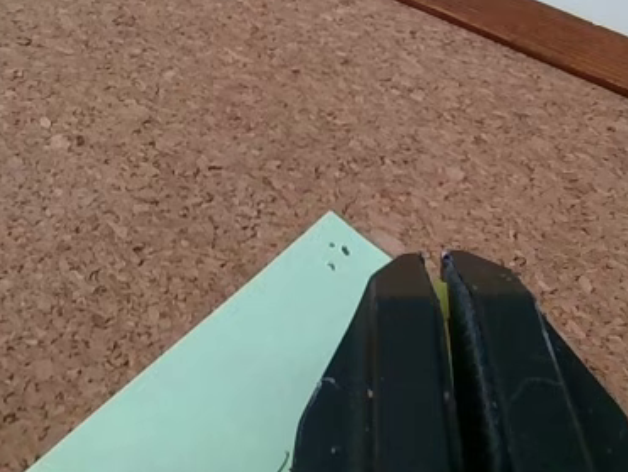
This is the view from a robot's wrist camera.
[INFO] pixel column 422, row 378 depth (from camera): 7 cm
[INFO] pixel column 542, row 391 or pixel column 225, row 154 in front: pixel column 542, row 391
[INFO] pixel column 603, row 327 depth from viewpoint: 11 cm
